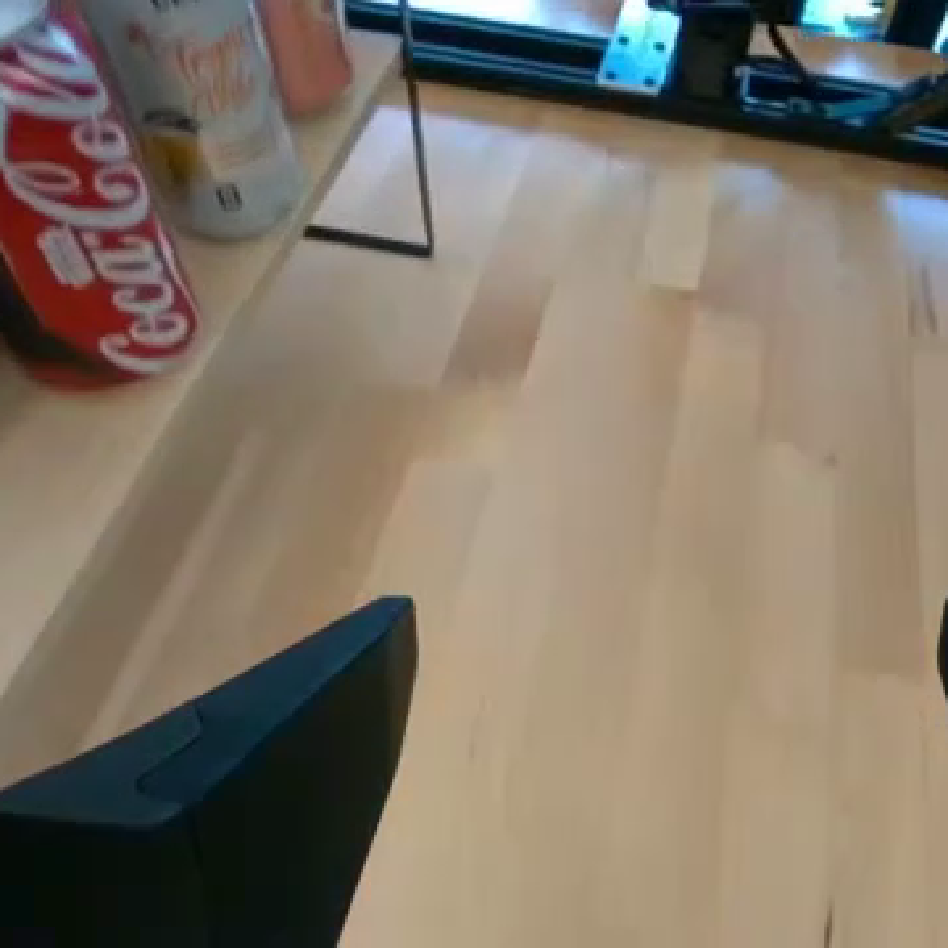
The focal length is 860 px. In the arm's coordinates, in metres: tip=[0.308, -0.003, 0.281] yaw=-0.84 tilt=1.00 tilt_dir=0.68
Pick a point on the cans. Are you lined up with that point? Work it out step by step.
Cans: pixel (30, 214)
Going straight down, the gripper lands: below the image
Error right in the image ≈ -0.163 m
Error up in the image ≈ 0.150 m
Image right, in the arm's axes = (cos(yaw), sin(yaw)) = (cos(-0.84), sin(-0.84)) = (0.667, -0.745)
Image up, in the arm's axes = (-sin(yaw), cos(yaw)) = (0.745, 0.667)
Move = error right × image right + error up × image up = -0.163 × (0.667, -0.745) + 0.150 × (0.745, 0.667) = (0.003, 0.221) m
Goal = tip + move = (0.308, -0.003) + (0.003, 0.221) = (0.311, 0.218) m
Length of the move = √(0.003² + 0.221²) = 0.221 m
Lined up (within 0.02 m)? 0.221 ≥ 0.02, so no
